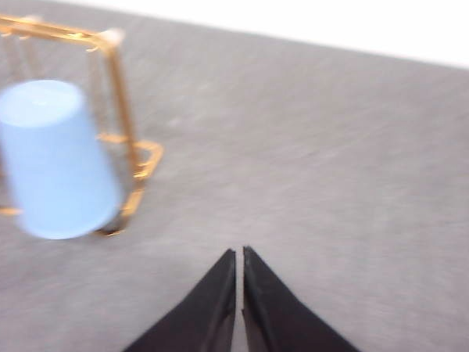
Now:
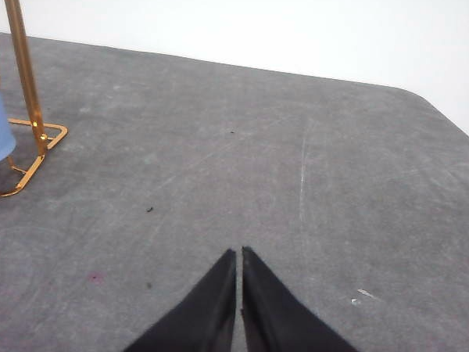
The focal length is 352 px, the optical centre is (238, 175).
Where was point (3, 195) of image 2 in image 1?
[108, 234]
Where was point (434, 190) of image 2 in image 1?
out of view
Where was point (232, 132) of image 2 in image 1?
[311, 154]
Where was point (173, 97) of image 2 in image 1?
[257, 101]
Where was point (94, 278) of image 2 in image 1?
hidden
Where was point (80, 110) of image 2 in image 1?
[170, 123]
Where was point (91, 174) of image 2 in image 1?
[180, 210]
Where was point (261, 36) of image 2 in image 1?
[359, 16]
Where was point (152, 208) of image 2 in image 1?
hidden
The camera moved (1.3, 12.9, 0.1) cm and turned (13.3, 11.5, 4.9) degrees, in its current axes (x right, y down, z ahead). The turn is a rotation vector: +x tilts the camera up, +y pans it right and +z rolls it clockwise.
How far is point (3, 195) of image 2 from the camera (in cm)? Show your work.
Match in image 1: (108, 234)
Lens distortion: small
With the camera's turn undone = (108, 234) rotated by (-13.3, -11.5, -4.9) degrees = (16, 352)
Disparity in y = 352 - 195 = 157 px
Pixels from centre = 352 - 175 = 177 px
Depth = (focal length * move down - pixels from centre * move ahead) / disparity = (352 * 12.9 - 177 * 0.1) / 157 = (4540.8 - 17.7) / 157 = 4523.1 / 157 = 28.8 cm
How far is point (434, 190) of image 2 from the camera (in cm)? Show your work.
Match in image 1: out of view, so can't triangulate
Depth ≈ 40.3 cm
